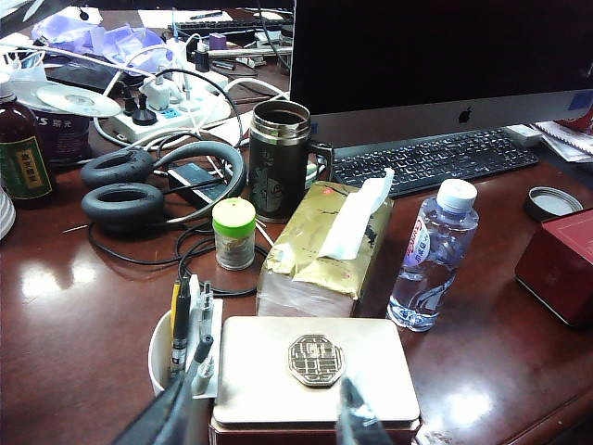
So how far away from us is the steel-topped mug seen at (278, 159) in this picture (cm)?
Roughly 54.3 cm

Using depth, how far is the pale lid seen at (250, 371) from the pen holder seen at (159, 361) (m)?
Roughly 0.068 m

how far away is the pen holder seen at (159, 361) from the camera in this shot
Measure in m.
Roughly 0.318 m

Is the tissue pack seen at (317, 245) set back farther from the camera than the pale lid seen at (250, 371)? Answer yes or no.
Yes

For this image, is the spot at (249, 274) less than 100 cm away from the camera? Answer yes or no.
Yes

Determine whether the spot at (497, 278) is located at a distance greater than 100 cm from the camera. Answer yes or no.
No

